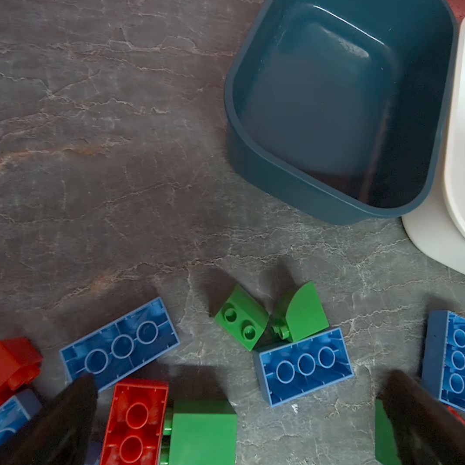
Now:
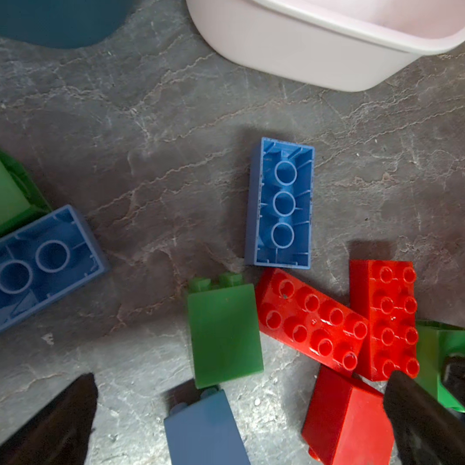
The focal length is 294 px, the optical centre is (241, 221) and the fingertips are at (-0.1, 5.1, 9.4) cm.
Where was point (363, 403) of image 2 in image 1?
out of view
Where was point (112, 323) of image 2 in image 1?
[331, 410]
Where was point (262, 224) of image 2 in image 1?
[445, 371]
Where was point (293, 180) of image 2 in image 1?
out of view
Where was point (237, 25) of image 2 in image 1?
[449, 244]
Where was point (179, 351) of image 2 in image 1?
[369, 446]
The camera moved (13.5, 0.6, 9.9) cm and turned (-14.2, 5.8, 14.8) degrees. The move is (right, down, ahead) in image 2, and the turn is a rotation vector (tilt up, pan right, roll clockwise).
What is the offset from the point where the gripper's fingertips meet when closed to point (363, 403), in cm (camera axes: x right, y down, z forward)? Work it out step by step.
Same point in image 1: out of view, so can't triangulate
Depth ≈ 14.9 cm
Right of the camera ≈ 6.2 cm
Down from the camera ≈ 8.7 cm
Offset = (right, down, depth) - fingertips = (6.2, 8.7, 14.9) - (-0.1, 5.1, 9.4) = (6.3, 3.6, 5.5) cm
If I closed now, would that point be between the fingertips? no
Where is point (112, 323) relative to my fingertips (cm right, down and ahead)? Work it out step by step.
Same point in image 1: (331, 410)
Lens distortion: small
With the camera's turn undone = (331, 410) rotated by (14.2, -5.8, -14.8) degrees = (322, 296)
Disparity in x = 322 - 112 = 210 px
Pixels from centre = 322 - 241 = 81 px
Depth = (focal length * move right - pixels from centre * move ahead) / disparity = (294 * 13.5 - 81 * 9.9) / 210 = (3969 - 801.9) / 210 = 3167.1 / 210 = 15.1 cm
Right of the camera ≈ -6.6 cm
Down from the camera ≈ 4.9 cm
Offset = (right, down, depth) - fingertips = (-6.6, 4.9, 15.1) - (-0.1, 5.1, 9.4) = (-6.5, -0.2, 5.7) cm
If I closed now, would that point be between the fingertips? no
